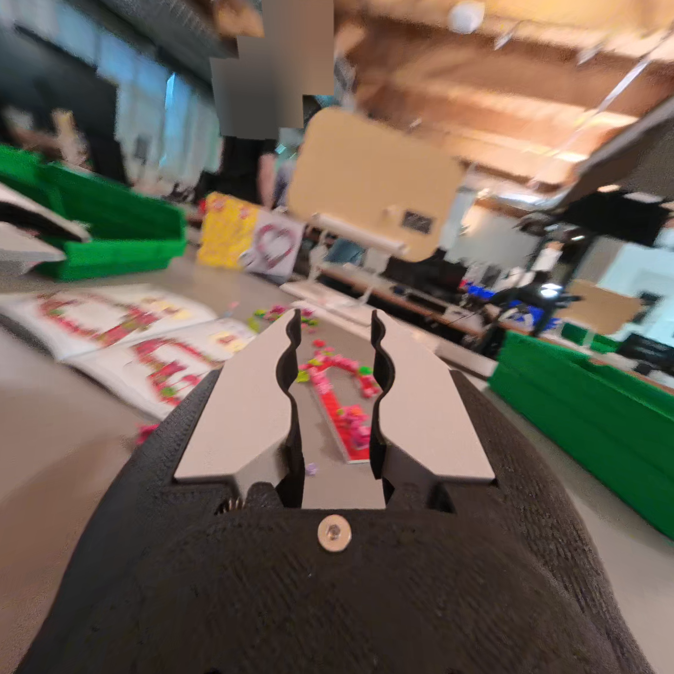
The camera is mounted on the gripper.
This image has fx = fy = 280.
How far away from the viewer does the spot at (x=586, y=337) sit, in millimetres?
1571 millimetres

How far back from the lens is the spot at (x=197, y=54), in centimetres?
485.8 centimetres

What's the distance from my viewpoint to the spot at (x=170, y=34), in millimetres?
4466 millimetres

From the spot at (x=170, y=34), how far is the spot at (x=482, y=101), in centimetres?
508.2 centimetres

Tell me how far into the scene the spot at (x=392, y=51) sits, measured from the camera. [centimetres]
393.2 centimetres

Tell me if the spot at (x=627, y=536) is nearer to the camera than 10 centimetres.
No

